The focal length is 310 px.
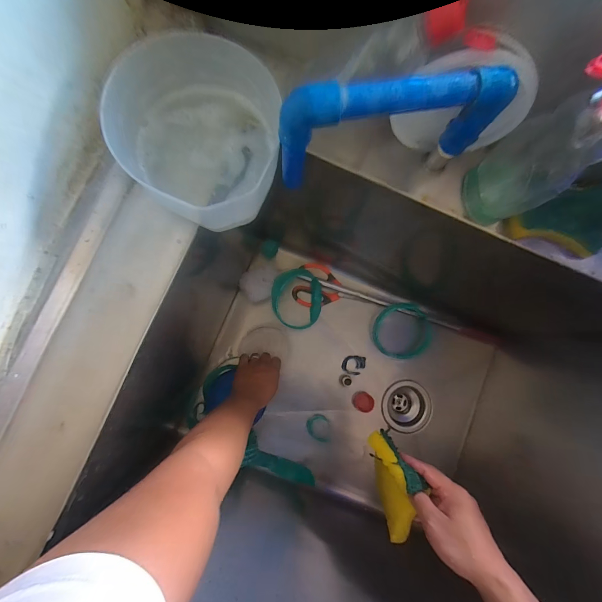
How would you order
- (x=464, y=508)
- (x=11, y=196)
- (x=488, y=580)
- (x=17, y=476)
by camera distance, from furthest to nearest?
(x=464, y=508) > (x=488, y=580) > (x=17, y=476) > (x=11, y=196)

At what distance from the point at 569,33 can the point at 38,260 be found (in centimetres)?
46.4

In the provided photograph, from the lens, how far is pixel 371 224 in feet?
2.277

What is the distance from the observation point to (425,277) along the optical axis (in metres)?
0.775

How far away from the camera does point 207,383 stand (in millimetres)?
652

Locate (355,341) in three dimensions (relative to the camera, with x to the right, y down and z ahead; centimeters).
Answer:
(12.3, 9.3, 69.8)

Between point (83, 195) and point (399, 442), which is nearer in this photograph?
point (83, 195)

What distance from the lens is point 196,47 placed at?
255mm

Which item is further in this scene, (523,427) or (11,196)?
(523,427)

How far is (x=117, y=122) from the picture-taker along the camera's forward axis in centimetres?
24.9

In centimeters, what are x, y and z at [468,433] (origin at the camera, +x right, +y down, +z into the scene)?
(37.6, 29.7, 68.6)

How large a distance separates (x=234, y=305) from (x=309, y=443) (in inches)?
15.78

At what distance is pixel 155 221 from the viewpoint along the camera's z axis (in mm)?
301

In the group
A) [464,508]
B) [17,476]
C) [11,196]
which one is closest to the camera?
[11,196]

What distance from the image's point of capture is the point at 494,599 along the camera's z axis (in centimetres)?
30.2

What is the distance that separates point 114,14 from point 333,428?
2.703ft

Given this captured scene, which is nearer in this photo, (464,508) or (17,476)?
(17,476)

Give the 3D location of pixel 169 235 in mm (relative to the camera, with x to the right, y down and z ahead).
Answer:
(-128, -63, 299)

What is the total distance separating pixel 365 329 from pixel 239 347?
0.290 meters

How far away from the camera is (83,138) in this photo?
0.281 meters

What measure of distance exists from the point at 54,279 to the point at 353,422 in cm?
69.3

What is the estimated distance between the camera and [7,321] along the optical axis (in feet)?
0.868

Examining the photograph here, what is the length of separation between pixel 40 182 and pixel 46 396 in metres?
0.189
